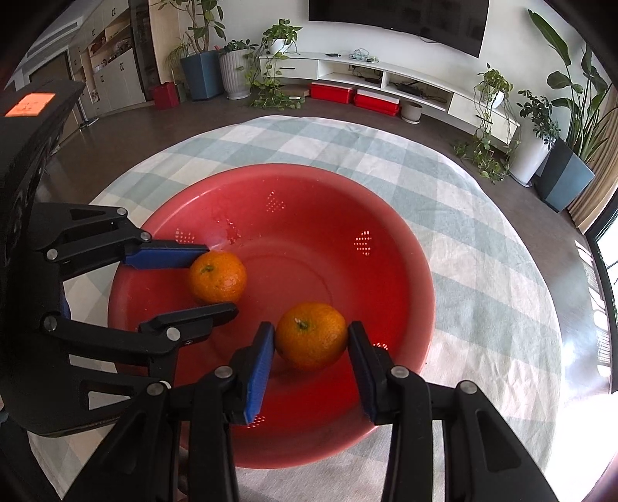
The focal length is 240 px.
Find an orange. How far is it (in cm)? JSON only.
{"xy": [312, 333], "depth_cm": 10.8}
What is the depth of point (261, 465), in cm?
7.0
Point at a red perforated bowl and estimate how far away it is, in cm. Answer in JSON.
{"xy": [309, 234], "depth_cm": 19.0}
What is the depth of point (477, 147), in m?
1.181
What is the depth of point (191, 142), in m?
0.308
